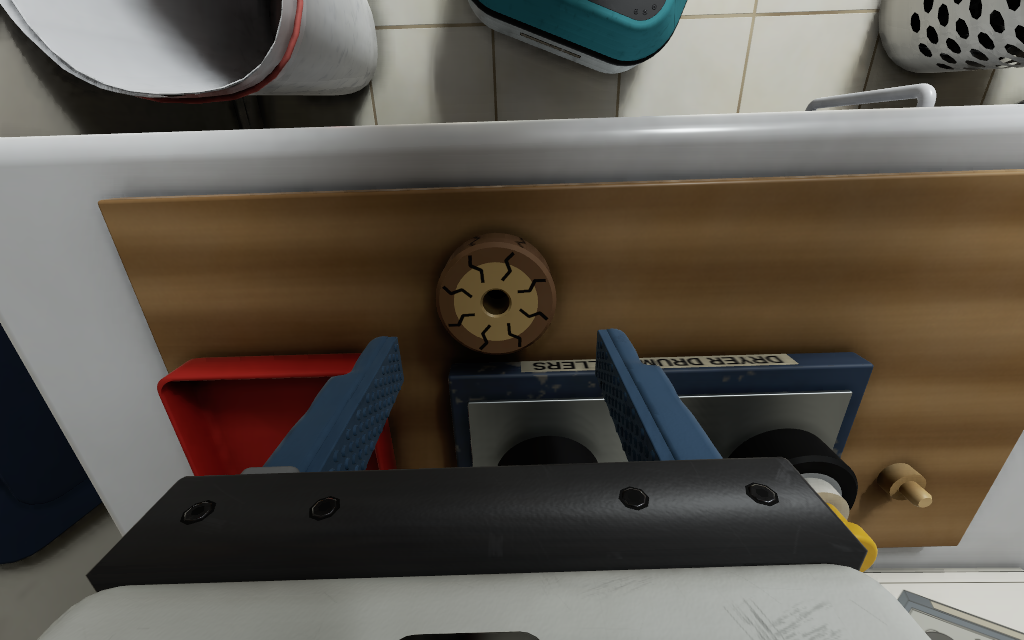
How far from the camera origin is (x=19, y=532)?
50.8 cm

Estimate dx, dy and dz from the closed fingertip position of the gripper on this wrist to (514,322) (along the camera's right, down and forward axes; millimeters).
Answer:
(7, -13, 38)

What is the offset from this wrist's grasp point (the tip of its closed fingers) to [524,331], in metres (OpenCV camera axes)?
(0.012, -0.008, 0.039)

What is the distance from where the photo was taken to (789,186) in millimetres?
199

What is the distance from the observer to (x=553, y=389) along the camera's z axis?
22.6 centimetres

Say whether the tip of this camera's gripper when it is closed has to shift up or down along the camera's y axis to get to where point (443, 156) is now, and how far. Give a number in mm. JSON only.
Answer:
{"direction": "up", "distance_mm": 96}

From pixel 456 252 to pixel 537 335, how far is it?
2.21 inches

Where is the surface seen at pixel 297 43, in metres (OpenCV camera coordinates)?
(-0.294, -0.379, 0.566)

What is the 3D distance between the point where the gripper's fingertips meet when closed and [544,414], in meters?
0.08

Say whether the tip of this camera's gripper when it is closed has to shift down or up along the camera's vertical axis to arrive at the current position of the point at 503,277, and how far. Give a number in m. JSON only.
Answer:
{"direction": "up", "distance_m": 0.034}

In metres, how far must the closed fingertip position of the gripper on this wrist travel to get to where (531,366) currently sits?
0.07

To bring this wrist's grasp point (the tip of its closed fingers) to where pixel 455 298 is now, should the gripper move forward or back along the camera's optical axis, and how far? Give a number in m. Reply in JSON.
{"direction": "forward", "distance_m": 0.032}

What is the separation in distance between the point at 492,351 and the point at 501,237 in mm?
56

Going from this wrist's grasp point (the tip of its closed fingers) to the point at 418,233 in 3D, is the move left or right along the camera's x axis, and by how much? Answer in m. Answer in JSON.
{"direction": "left", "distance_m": 0.042}

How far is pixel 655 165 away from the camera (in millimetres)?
208

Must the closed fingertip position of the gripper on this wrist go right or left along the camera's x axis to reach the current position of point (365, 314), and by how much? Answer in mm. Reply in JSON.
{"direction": "left", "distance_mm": 74}

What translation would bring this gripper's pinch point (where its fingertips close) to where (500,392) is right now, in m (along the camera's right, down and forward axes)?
(-0.001, 0.026, 0.063)

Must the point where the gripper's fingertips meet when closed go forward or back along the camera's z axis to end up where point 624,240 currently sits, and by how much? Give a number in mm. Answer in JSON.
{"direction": "forward", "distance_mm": 46}

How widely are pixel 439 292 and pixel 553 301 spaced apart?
54 mm

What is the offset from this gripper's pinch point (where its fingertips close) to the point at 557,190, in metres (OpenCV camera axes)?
(0.027, -0.076, 0.036)
